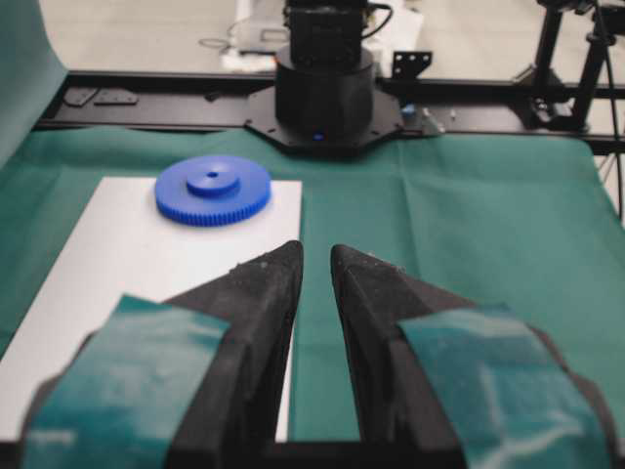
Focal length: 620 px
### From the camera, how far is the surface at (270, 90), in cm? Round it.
Maybe 90 cm.

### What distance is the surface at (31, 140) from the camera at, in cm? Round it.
Around 80 cm.

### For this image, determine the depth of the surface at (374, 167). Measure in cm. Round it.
The surface at (374, 167) sits about 75 cm away.

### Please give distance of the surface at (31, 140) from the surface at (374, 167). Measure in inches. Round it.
It's about 17 in.

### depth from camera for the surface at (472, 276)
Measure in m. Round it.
The depth is 0.58 m.

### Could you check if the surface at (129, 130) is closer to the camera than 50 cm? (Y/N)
N.

